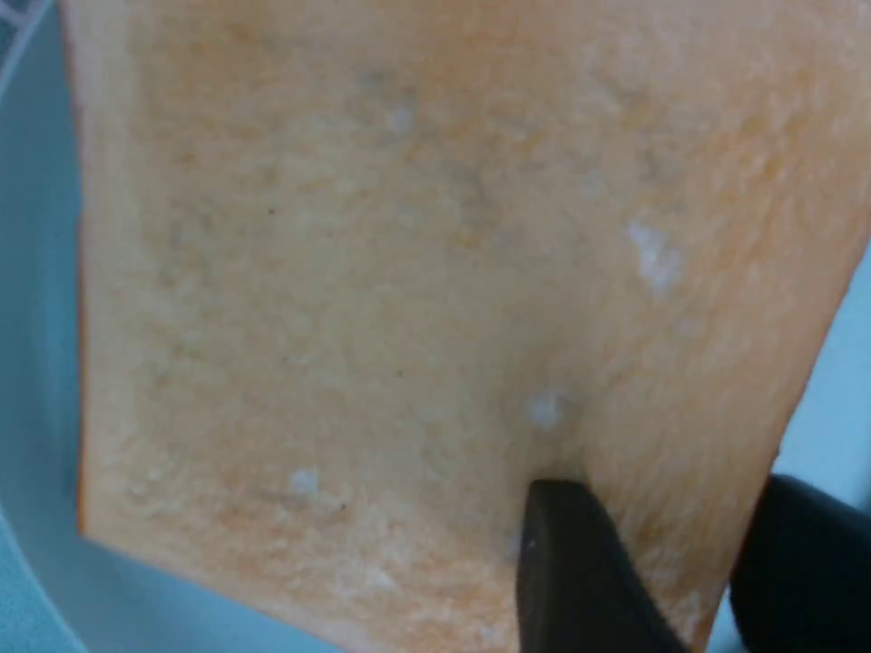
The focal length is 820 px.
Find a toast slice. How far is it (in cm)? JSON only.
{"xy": [394, 271], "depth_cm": 10.8}
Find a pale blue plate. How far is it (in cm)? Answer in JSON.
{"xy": [14, 317], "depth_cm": 16.4}
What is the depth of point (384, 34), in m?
0.100
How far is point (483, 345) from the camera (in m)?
0.108
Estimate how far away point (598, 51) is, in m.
0.095
